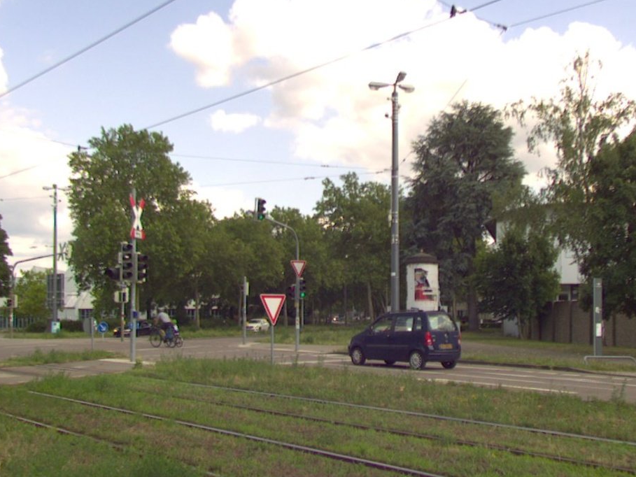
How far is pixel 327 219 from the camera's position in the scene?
5717 centimetres

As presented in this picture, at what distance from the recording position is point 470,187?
52.7 metres

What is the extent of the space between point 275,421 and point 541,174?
87.4 ft

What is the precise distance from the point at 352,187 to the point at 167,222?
17816mm

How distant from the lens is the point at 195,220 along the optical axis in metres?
62.4

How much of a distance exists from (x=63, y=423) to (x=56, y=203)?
4938 centimetres

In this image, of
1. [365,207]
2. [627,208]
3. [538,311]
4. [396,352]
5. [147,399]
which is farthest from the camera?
[365,207]

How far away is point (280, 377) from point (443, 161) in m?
41.3

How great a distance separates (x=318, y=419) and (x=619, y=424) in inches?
162

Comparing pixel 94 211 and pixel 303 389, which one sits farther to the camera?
pixel 94 211

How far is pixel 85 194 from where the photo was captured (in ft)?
198

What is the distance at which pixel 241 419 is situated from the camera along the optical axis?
10.0m

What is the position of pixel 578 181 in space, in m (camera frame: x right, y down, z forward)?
(11.64, -2.43, 31.48)

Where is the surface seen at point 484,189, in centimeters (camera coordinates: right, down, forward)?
(1235, -352, 5229)

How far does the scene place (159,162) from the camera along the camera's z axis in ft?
209

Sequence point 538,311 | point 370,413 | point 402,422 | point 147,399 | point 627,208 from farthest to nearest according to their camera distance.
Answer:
1. point 538,311
2. point 627,208
3. point 147,399
4. point 370,413
5. point 402,422

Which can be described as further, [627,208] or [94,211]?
[94,211]

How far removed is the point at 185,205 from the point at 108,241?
781 cm

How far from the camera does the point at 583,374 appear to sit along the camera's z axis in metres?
19.3

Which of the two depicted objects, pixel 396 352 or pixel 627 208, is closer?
pixel 396 352

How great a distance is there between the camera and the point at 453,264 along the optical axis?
5481cm

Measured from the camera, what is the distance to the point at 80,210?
6049cm

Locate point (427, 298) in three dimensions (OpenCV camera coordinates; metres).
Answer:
(4.91, 2.65, 31.28)
